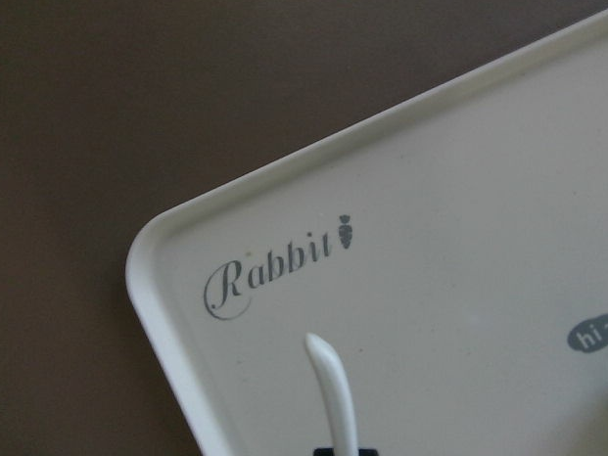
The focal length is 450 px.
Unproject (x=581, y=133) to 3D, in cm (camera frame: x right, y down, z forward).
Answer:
(13.6, -4.6, 22.1)

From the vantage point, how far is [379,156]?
228mm

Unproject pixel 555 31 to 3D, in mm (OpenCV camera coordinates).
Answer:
(124, -97, 222)

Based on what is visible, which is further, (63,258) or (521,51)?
(63,258)

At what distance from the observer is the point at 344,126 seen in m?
0.23

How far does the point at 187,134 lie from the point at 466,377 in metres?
0.19

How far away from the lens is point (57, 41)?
240 millimetres

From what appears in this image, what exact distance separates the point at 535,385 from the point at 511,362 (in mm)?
16

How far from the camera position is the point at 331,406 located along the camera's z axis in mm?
230

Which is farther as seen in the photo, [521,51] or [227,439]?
[227,439]

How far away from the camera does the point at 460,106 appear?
0.23 meters

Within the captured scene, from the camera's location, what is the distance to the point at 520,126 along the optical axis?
0.22 metres

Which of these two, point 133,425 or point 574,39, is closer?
point 574,39

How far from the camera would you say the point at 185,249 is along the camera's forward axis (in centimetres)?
23.5

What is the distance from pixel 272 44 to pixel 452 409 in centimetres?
20.7

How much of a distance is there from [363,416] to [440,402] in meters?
0.04

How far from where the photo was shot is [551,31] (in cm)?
22.2

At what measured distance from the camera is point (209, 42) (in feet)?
0.77

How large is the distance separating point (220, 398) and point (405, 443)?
0.10m

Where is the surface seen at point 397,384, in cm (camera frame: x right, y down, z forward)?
(4.7, 7.9, 22.9)

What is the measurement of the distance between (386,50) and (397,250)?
10.1 cm
